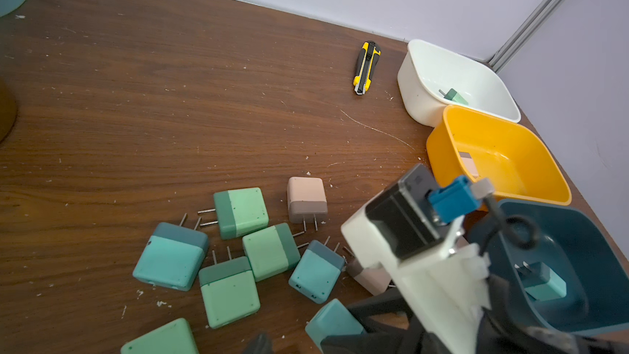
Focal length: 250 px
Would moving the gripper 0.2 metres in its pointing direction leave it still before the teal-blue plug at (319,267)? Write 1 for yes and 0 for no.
0
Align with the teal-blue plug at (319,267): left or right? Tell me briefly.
My answer: left.
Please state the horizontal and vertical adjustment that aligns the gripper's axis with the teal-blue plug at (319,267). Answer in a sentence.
Move the gripper 0.023 metres to the left and 0.078 metres down.
